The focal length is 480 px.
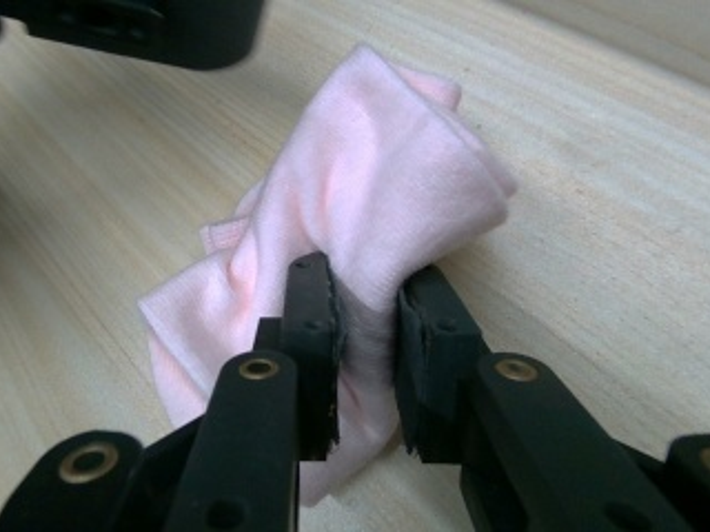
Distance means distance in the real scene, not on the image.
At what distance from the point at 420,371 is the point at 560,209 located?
0.065m

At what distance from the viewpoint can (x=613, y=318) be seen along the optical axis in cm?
10.9

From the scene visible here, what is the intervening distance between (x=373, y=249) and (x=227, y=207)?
6.5 cm

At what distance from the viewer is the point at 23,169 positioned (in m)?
0.151

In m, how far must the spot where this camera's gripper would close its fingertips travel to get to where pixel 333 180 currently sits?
0.032

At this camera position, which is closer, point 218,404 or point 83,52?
point 218,404

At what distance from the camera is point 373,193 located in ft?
0.277

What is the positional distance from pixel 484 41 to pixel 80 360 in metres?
0.141

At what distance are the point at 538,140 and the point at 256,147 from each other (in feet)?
0.242

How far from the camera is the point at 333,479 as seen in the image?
0.097 m

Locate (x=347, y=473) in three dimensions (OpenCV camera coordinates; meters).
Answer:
(-0.002, 0.043, 0.100)

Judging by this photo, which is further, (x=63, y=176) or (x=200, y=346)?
(x=63, y=176)

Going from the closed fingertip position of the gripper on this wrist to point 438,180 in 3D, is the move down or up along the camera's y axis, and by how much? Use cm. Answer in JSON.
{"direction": "up", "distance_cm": 2.0}

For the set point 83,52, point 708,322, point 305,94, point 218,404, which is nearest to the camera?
point 218,404

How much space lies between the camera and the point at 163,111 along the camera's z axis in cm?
14.4

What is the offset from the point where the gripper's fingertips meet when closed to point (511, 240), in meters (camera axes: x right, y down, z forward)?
(0.036, -0.012, 0.003)

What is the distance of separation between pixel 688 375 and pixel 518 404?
68mm

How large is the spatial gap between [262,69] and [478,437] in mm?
118

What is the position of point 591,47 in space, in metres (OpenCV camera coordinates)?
(0.058, -0.054, 0.122)

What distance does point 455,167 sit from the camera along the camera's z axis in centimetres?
7.8

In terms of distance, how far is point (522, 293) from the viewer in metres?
0.113

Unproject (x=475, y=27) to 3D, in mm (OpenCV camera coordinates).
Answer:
(32, -63, 129)

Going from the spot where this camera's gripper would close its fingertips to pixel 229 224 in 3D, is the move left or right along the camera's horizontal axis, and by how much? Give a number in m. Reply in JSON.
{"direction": "left", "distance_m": 0.032}

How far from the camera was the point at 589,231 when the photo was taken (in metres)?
0.113

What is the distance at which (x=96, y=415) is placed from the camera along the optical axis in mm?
127

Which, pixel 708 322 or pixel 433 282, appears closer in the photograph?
pixel 433 282

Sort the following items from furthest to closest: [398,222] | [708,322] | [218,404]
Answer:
[708,322], [398,222], [218,404]
